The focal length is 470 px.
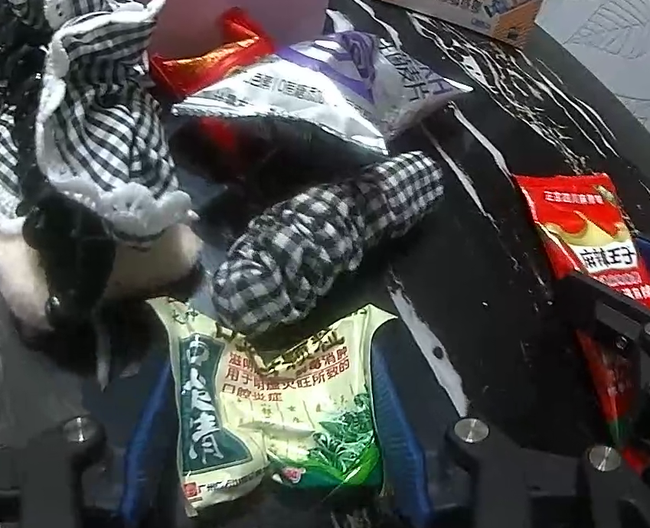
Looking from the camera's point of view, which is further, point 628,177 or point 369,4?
point 369,4

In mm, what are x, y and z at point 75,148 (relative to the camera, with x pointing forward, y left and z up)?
(93, 56, 25)

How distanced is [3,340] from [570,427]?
18.5cm

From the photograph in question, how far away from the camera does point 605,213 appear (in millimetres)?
183

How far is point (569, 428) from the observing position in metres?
0.139

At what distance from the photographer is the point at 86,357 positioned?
121mm

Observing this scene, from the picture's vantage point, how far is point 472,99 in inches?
9.31

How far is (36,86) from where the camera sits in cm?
10.2

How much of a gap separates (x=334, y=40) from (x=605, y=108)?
9.39 inches

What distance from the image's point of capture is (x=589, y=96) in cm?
28.0

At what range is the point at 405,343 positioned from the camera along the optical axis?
11.4 cm

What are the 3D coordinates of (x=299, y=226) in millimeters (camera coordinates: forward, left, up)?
(125, 7, 10)

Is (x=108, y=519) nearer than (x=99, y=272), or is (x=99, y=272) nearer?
(x=108, y=519)

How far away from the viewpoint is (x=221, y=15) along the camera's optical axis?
0.180m

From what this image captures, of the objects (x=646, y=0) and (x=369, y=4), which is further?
(x=646, y=0)

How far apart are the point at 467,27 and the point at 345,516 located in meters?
0.303

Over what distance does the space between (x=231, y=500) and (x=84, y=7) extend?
0.444 ft
